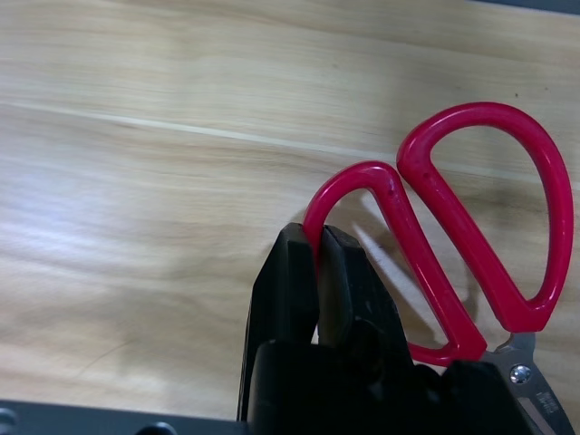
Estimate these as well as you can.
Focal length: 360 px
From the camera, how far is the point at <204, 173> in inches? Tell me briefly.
In this image, the depth of the point at <204, 173> is roughly 6.7 inches.
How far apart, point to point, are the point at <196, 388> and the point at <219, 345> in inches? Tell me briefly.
The Euclidean distance from the point at <196, 388> to the point at <219, 345> measures 0.8 inches.
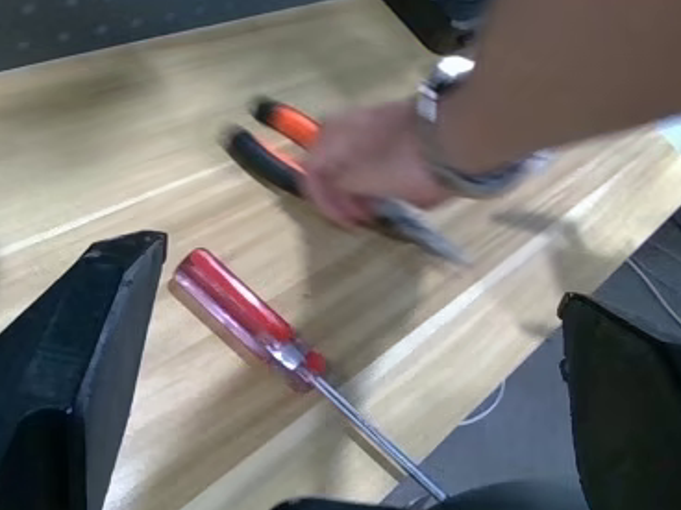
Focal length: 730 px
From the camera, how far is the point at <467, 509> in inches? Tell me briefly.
In this image, the depth of the point at <467, 509> is roughly 21.2 inches.
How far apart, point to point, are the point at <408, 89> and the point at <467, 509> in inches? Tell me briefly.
The Euclidean distance from the point at <408, 89> to the point at <467, 509> measures 12.2 inches.
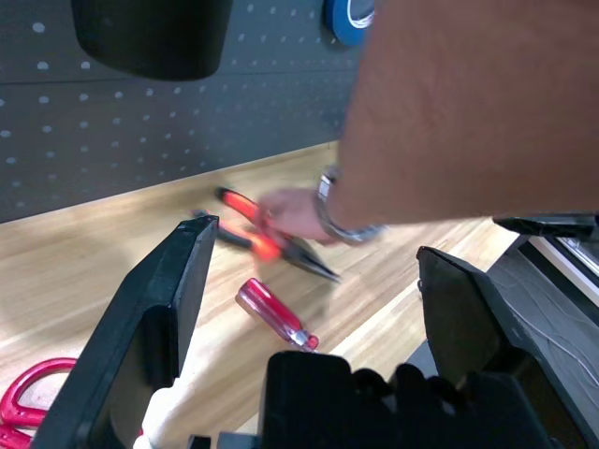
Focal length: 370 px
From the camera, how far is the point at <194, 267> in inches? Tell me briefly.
In this image, the depth of the point at <194, 267> is roughly 3.6 inches.
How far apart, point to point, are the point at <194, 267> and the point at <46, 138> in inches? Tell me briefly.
The Euclidean distance from the point at <194, 267> to the point at <46, 138> measures 9.5 inches.
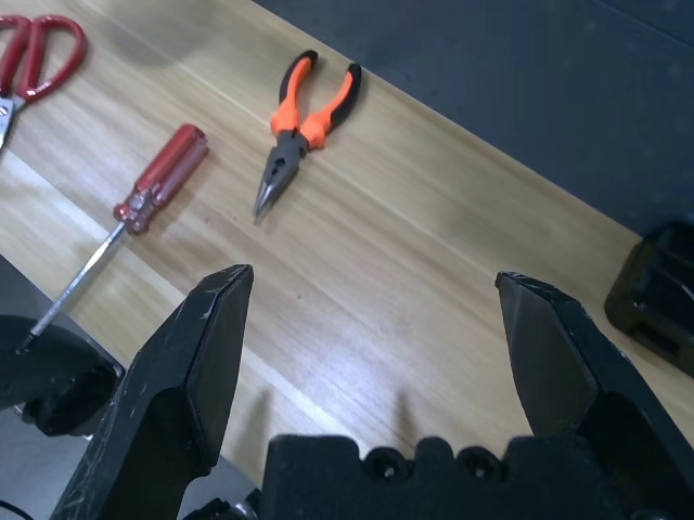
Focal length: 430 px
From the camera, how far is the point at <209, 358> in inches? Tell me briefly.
In this image, the depth of the point at <209, 358> is roughly 3.5 inches.
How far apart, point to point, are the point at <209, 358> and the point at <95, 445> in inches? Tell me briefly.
The Euclidean distance from the point at <209, 358> to the point at <95, 445> measures 1.0 inches.
